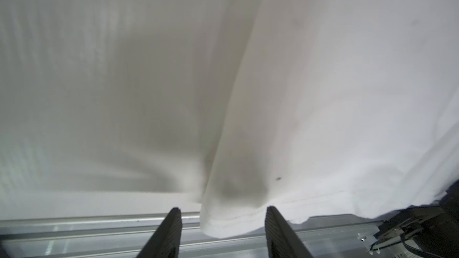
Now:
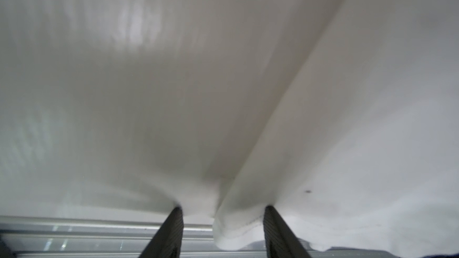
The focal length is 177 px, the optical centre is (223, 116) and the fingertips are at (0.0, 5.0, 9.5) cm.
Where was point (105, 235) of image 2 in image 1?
[102, 232]
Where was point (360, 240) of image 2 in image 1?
[328, 206]
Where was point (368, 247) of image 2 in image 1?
[337, 213]
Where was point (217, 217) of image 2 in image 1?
[204, 204]
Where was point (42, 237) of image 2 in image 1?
[42, 240]
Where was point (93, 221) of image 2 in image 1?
[89, 215]
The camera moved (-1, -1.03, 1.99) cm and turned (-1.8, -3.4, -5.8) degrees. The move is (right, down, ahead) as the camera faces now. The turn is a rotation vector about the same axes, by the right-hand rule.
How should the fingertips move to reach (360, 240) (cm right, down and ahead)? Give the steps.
In image 1: (328, 206)
Lens distortion: small
Without the rotation = (328, 206) rotated by (1.8, 3.4, 5.8) degrees = (331, 213)
Shift in x = 331 - 360 = -29 px
Pixels from centre = 331 - 223 = 108 px
Depth = (focal length * move right - pixels from centre * move ahead) / shift = (177 * (-1) - 108 * 1.99) / (-29) = (-177 - 214.92) / (-29) = -391.92 / (-29) = 13.5 cm
Right of the camera ≈ 10.4 cm
Down from the camera ≈ 8.8 cm
Offset = (right, down, depth) - fingertips = (10.4, 8.8, 13.5) - (0.0, 5.0, 9.5) = (10.4, 3.8, 4.0) cm
Would closing now pinch that exact spot? no
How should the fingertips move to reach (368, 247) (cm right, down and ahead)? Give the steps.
In image 1: (337, 213)
Lens distortion: small
Without the rotation = (337, 213) rotated by (1.8, 3.4, 5.8) degrees = (340, 221)
Shift in x = 340 - 368 = -28 px
Pixels from centre = 340 - 223 = 117 px
Depth = (focal length * move right - pixels from centre * move ahead) / shift = (177 * (-1) - 117 * 1.99) / (-28) = (-177 - 232.83) / (-28) = -409.83 / (-28) = 14.6 cm
Right of the camera ≈ 11.9 cm
Down from the camera ≈ 10.2 cm
Offset = (right, down, depth) - fingertips = (11.9, 10.2, 14.6) - (0.0, 5.0, 9.5) = (11.9, 5.2, 5.1) cm
Would closing now pinch that exact spot? no
